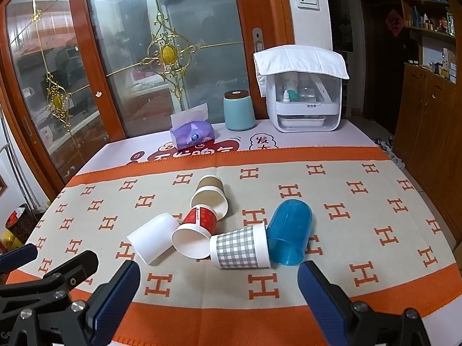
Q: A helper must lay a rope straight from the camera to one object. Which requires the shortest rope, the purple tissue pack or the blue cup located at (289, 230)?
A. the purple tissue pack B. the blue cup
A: B
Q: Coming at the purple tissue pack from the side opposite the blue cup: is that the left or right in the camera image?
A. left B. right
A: A
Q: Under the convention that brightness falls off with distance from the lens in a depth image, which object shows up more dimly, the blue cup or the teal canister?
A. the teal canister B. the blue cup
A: A
